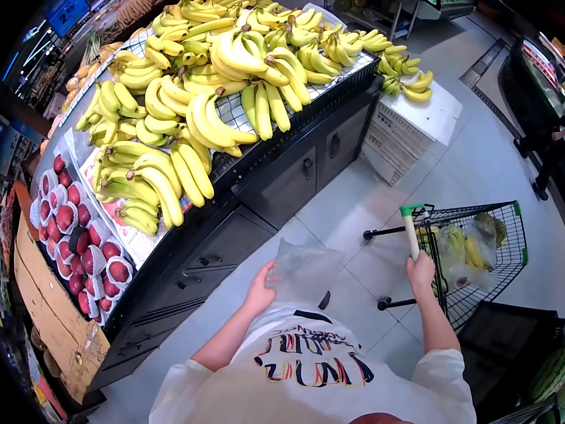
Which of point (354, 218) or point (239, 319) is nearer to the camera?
point (239, 319)

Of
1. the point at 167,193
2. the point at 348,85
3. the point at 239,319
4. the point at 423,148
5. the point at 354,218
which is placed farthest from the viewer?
the point at 354,218

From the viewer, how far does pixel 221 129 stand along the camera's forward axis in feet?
1.85

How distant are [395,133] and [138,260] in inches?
53.55

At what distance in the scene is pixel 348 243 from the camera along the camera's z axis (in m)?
1.44

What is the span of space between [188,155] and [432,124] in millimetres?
1065

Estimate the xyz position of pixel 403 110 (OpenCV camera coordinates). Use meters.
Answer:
(0.570, -0.497, 0.849)

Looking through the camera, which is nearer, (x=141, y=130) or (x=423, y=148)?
(x=141, y=130)

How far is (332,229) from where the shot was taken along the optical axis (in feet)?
4.98

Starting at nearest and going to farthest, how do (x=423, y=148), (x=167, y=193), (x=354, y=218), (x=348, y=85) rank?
(x=167, y=193)
(x=348, y=85)
(x=423, y=148)
(x=354, y=218)

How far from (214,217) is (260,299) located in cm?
35.4

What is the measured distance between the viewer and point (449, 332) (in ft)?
1.08

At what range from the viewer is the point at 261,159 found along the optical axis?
2.350ft

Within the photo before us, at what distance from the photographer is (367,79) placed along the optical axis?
0.73 m

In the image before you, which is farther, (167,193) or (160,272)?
(160,272)

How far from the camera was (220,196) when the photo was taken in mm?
688

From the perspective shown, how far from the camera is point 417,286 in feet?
1.48

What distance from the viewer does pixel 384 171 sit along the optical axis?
4.651ft

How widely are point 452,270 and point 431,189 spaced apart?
100.8 cm

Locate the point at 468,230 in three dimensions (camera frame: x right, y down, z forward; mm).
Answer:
(978, 99, 836)

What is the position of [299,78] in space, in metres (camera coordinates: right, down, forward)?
(0.042, -0.426, 0.598)

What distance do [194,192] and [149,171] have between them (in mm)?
165

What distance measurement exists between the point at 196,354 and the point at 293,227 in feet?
4.05
